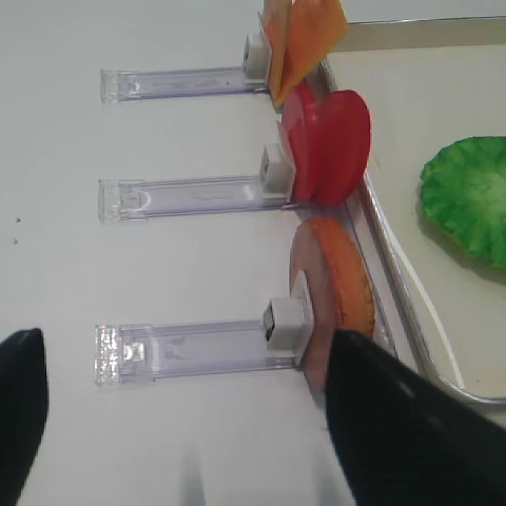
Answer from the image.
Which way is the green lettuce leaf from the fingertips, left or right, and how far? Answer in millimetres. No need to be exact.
Just about 215 millimeters right.
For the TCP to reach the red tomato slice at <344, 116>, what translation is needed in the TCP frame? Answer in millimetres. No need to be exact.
Head 111 millimeters right, 13 millimeters up and 250 millimeters forward.
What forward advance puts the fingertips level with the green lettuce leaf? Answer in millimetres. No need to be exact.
That'd be 268 millimeters.
